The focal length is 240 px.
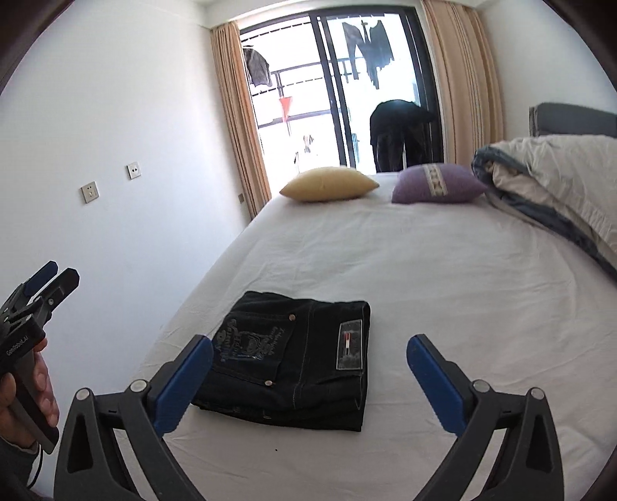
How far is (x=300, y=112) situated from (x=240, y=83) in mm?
1693

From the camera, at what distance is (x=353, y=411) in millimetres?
243

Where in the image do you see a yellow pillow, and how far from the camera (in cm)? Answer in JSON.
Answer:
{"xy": [328, 185], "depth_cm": 97.0}

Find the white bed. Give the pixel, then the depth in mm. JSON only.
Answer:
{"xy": [443, 278], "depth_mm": 457}

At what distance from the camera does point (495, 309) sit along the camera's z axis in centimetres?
34.7

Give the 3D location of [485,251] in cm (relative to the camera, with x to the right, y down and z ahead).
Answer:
(47.7, -4.3, 50.9)

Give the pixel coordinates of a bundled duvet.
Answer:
(559, 185)

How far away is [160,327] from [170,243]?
1.757ft

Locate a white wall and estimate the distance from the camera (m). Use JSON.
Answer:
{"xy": [115, 172], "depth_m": 0.863}

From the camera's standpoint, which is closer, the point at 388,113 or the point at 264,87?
the point at 388,113

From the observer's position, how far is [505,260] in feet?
1.513

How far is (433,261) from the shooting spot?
51.7 centimetres

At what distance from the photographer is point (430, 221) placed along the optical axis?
70.3cm

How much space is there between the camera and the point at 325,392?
259mm

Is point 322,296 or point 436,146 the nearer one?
point 322,296

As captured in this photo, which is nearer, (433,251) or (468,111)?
(433,251)

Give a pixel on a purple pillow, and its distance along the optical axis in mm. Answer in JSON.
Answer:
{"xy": [435, 182], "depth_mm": 833}

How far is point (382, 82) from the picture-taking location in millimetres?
2218

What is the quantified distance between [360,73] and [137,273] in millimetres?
3117

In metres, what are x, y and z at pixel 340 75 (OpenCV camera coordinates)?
(0.337, -2.018, 1.871)

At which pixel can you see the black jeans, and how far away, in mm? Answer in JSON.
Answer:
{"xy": [297, 358], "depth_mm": 327}

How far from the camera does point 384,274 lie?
0.504 m

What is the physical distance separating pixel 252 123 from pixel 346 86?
4.054 feet
